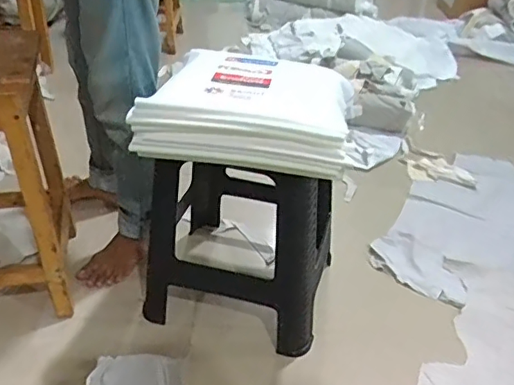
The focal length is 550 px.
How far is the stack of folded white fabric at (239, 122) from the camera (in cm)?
99.1
